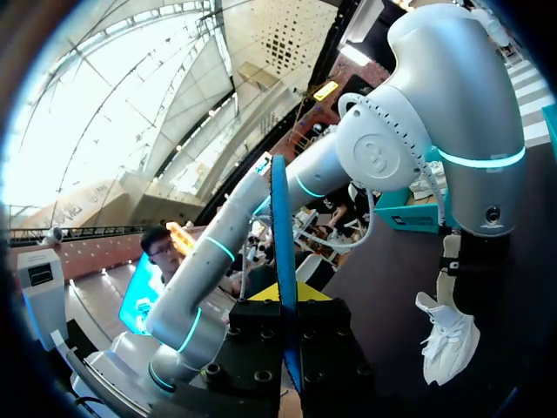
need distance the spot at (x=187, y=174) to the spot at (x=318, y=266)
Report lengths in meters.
Roughly 6.060 m in a straight line.
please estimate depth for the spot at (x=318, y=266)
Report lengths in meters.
1.487 m or so.
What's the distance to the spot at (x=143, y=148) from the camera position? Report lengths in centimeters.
Depth: 356.9 cm.
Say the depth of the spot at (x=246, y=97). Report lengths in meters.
I'd estimate 5.530 m.
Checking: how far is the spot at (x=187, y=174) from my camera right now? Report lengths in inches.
The spot at (x=187, y=174) sits about 225.1 in away.
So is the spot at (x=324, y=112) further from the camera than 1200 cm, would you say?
No
